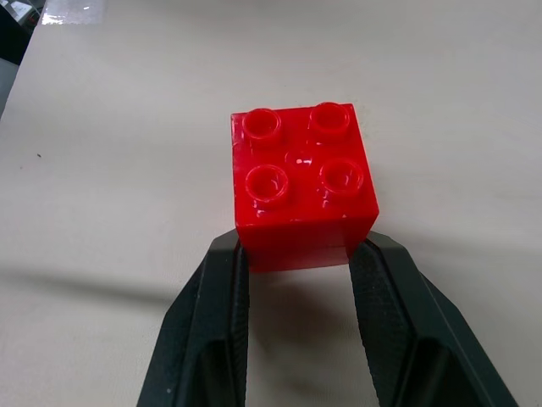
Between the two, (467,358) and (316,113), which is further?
(316,113)

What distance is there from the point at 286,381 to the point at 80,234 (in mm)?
77

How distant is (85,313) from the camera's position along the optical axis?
97 millimetres

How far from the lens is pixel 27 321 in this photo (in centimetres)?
9.7

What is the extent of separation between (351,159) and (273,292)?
42 millimetres

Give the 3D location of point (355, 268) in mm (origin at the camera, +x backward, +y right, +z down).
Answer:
(-88, 24, 17)

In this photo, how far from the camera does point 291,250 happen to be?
0.087m

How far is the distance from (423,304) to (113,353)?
0.081 meters

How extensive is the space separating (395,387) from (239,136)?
65 millimetres

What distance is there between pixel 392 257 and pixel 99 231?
0.289 feet

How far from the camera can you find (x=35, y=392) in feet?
0.295

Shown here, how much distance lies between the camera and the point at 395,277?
0.069 m

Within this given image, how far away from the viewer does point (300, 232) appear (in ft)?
0.255

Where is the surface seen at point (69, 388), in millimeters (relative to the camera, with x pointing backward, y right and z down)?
(-90, -53, 50)

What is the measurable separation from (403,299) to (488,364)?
0.017 meters

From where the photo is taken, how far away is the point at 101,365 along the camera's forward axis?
0.301 feet

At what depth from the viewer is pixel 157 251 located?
0.342 feet

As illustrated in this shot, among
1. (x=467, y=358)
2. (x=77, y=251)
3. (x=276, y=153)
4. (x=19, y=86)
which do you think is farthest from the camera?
(x=19, y=86)

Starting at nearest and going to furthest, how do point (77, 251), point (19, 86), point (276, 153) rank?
point (276, 153) < point (77, 251) < point (19, 86)

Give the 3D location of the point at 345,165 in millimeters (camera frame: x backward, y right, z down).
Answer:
(-75, 18, -8)

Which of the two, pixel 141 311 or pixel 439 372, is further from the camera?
pixel 141 311

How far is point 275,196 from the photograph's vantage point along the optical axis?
72 millimetres
